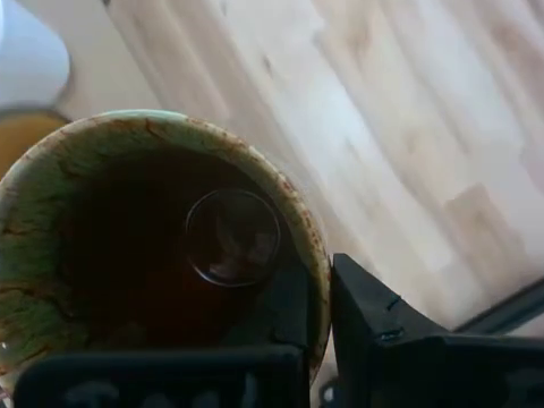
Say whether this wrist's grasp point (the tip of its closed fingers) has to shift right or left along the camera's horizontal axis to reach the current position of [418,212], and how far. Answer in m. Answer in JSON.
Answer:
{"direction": "right", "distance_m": 0.134}

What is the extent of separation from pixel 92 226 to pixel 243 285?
0.085 meters

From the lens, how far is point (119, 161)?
4.41 inches

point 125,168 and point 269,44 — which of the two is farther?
point 269,44

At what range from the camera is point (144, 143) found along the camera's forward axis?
0.103 m

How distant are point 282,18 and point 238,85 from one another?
0.277ft

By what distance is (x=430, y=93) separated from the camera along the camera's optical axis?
1.208 ft

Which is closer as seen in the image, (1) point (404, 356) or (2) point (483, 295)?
(1) point (404, 356)

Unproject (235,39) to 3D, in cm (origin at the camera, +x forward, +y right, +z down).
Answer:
(38.8, -3.9, -17.4)

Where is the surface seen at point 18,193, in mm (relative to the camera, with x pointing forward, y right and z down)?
(93, -64, -3)

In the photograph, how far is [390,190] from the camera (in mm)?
366

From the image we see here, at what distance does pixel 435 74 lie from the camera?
0.369 m

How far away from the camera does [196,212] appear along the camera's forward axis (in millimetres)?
183

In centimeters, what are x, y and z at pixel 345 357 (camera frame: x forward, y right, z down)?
(8.2, 1.6, 3.4)

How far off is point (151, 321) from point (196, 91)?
295 mm

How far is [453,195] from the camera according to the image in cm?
36.1

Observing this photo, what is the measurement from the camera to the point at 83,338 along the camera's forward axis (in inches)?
4.84

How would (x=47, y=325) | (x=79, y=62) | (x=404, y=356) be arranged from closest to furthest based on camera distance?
(x=404, y=356) → (x=47, y=325) → (x=79, y=62)

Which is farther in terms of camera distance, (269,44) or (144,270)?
(269,44)

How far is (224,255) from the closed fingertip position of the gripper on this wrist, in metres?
0.087

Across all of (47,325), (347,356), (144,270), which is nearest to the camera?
(347,356)

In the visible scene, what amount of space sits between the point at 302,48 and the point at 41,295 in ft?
1.132

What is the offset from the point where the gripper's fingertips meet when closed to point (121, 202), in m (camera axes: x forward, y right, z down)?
(0.028, -0.067, -0.019)

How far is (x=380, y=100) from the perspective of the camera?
372 millimetres

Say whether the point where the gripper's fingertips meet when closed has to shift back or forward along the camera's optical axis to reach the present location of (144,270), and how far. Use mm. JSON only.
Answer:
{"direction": "forward", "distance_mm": 48}

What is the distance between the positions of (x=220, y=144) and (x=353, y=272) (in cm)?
4.5

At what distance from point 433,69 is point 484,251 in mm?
188
